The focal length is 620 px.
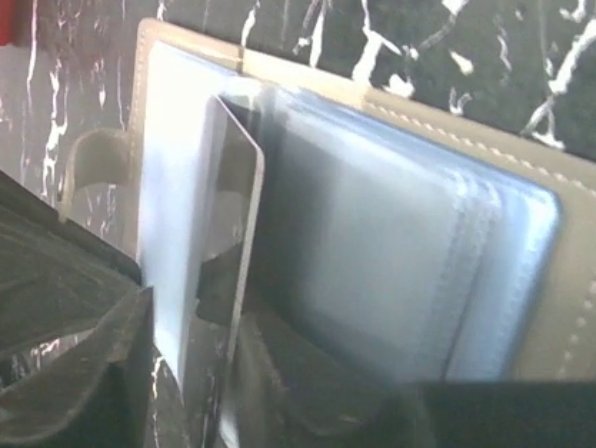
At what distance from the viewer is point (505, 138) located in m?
0.11

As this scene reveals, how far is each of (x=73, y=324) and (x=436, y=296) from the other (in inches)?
4.79

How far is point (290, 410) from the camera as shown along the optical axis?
73mm

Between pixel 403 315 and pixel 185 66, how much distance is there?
0.316ft

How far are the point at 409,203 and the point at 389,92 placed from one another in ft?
0.08

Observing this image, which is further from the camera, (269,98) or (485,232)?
(269,98)

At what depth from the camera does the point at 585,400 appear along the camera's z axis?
1.43 inches

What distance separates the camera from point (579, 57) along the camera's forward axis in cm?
10.0

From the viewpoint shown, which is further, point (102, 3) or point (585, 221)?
point (102, 3)

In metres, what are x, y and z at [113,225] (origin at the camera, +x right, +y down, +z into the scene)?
(-0.073, 0.001, 0.239)

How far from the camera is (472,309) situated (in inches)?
4.25

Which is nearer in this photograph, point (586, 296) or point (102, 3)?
point (586, 296)

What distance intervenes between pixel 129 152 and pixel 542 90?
0.15 meters

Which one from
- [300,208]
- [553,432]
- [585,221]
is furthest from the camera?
[300,208]

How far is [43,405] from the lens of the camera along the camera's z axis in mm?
71

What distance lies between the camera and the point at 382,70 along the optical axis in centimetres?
12.9

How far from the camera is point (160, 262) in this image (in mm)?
192

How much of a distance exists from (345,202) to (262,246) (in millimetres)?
31

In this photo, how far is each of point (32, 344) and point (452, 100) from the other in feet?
0.47

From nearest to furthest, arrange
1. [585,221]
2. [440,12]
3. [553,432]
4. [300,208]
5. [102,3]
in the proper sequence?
[553,432] < [585,221] < [440,12] < [300,208] < [102,3]

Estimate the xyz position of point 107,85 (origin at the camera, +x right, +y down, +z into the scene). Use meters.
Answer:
(-0.074, -0.054, 0.231)

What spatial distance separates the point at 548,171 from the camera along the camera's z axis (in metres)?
0.10

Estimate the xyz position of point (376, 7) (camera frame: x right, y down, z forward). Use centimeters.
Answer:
(1.5, -4.4, 12.9)
